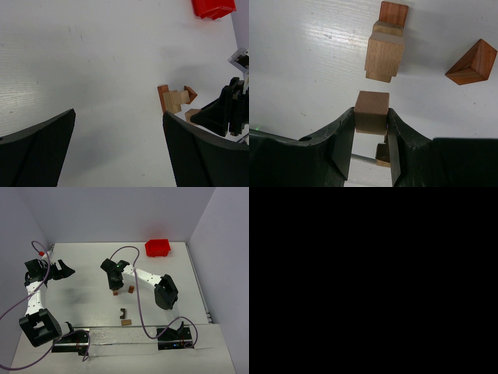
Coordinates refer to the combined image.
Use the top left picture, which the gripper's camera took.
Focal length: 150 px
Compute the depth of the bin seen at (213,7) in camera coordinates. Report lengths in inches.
Around 21.3 in.
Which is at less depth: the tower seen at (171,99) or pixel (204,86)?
Pretty sure it's the tower seen at (171,99).
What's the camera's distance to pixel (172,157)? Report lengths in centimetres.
It's roughly 11.7 cm from the lens.
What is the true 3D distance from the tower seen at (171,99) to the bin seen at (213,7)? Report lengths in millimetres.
Just about 404 mm.
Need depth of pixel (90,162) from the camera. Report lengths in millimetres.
315 mm or so.
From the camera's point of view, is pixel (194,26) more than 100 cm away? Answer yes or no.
no
